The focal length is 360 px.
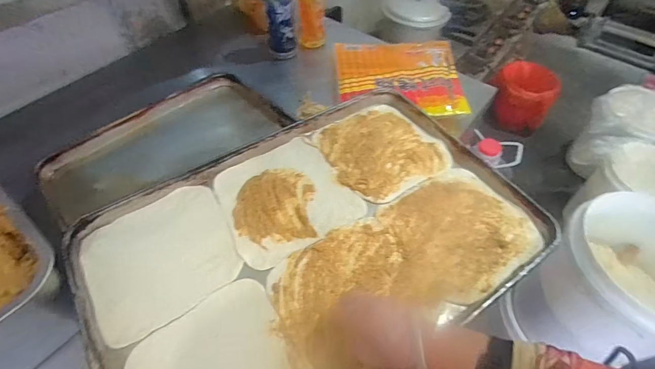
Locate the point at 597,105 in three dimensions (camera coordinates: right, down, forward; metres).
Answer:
(1.118, -0.326, 1.470)

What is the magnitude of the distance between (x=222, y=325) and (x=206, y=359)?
4.0 centimetres

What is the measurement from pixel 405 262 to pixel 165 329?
317 mm

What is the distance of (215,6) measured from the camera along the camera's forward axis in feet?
3.437

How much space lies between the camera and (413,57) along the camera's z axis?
840 mm

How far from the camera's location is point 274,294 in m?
0.463

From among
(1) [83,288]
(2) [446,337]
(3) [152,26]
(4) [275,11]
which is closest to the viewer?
(2) [446,337]

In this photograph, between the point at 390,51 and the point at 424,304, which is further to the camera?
the point at 390,51

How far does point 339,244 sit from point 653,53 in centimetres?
263.7

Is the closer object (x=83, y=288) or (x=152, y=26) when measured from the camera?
(x=83, y=288)

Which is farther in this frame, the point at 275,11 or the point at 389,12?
the point at 389,12

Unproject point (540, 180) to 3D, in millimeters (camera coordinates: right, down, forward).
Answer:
(998, -18, 1661)

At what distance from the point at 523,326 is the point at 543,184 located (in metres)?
0.988

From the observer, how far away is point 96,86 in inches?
35.06

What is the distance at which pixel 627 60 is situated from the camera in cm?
217.0

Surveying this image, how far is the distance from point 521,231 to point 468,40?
1373mm

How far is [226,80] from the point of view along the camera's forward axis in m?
0.754

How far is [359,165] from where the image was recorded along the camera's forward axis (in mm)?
599

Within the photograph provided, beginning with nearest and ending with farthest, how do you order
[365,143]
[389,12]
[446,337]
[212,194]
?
[446,337] → [212,194] → [365,143] → [389,12]

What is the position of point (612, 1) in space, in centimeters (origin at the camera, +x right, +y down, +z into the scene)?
(168.9, -108.2, 210.7)

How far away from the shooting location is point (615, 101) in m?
1.394

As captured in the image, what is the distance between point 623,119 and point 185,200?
1626 millimetres

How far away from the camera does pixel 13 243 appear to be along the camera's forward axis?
47.3 cm
